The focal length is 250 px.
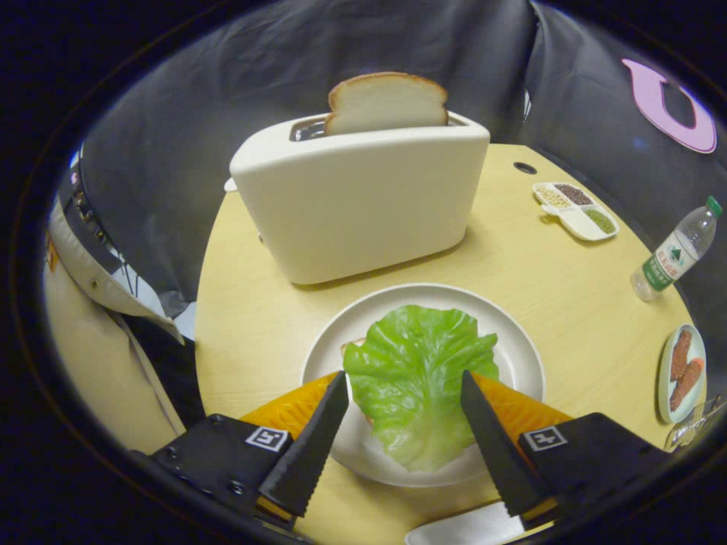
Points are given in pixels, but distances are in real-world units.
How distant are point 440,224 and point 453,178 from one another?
60mm

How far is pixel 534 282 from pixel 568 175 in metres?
0.430

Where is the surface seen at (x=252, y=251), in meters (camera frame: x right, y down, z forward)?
(-0.151, -0.032, 0.310)

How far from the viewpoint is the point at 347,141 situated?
13.3 cm

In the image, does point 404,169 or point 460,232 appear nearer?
point 404,169

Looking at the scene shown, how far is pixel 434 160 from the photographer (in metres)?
0.151

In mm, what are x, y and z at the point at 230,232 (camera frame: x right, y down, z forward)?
(-210, -71, 343)

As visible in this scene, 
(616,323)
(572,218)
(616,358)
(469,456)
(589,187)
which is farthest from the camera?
(589,187)

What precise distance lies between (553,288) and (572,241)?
0.117m

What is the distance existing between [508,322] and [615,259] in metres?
0.282

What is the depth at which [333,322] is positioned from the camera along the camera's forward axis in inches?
7.47

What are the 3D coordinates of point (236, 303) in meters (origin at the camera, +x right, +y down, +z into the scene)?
(-0.151, 0.039, 0.263)

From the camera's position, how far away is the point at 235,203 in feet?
1.282

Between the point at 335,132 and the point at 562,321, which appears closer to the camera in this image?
the point at 335,132

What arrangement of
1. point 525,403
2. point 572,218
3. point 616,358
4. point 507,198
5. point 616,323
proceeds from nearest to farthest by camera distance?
point 525,403 → point 616,358 → point 616,323 → point 572,218 → point 507,198

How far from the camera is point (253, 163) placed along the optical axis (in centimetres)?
13.1

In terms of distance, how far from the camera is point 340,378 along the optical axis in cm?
13.3

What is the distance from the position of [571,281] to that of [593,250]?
0.100 metres

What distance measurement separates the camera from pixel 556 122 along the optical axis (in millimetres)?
399

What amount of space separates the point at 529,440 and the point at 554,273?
27.3 centimetres

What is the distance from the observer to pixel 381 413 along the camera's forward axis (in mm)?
123

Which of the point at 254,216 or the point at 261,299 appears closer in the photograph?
the point at 254,216

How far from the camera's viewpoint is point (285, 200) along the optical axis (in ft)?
0.515
